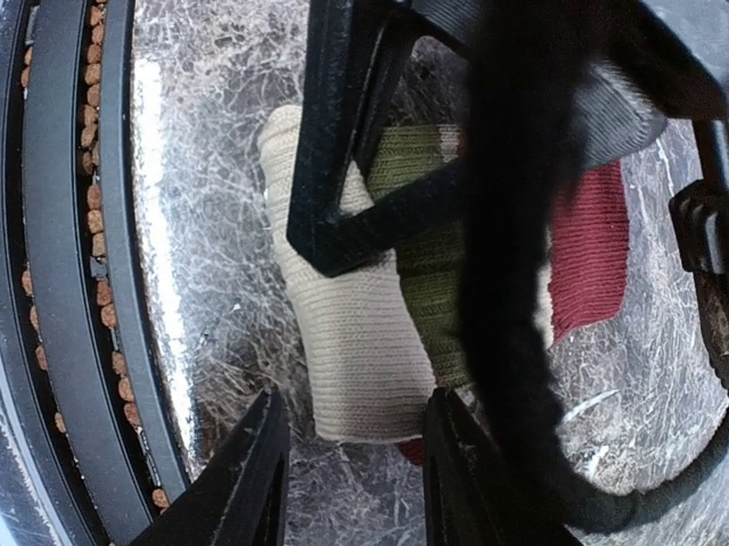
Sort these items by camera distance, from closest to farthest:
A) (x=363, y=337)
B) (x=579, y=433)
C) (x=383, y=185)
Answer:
(x=363, y=337) → (x=383, y=185) → (x=579, y=433)

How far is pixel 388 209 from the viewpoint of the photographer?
7.5 centimetres

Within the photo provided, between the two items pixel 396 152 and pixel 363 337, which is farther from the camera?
pixel 396 152

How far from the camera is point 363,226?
80mm

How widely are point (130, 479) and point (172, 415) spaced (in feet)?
0.10

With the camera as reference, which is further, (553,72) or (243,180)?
(243,180)

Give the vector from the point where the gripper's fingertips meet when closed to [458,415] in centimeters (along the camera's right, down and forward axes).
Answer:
(1.8, -0.4, -1.5)

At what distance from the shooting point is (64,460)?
100 mm

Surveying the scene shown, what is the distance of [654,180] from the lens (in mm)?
149

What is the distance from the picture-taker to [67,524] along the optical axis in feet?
0.32

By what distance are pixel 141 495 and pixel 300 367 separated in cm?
7.5

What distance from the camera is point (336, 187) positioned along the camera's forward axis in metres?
0.08

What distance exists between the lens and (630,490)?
15.9cm

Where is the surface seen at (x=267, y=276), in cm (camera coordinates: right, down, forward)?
(-2.5, 0.1, 11.3)

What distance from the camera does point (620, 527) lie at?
0.527ft

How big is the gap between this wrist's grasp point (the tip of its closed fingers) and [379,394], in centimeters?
1.4

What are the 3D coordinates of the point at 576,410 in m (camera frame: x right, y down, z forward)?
(0.096, 0.059, 0.142)

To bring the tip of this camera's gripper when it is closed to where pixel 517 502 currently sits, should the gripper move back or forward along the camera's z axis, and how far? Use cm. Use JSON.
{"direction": "back", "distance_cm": 3.7}

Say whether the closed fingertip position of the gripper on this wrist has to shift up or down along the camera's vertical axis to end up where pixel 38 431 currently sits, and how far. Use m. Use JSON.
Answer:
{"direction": "down", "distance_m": 0.024}

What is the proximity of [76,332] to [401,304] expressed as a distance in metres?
0.10

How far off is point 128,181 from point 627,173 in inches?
7.77

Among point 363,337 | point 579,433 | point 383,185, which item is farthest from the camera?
point 579,433

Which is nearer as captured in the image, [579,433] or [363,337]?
[363,337]

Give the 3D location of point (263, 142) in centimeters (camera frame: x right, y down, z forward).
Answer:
(-2.6, -3.8, 10.8)

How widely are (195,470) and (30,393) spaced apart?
0.207 ft

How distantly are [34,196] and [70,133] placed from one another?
0.02 m

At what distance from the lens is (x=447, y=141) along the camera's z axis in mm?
122
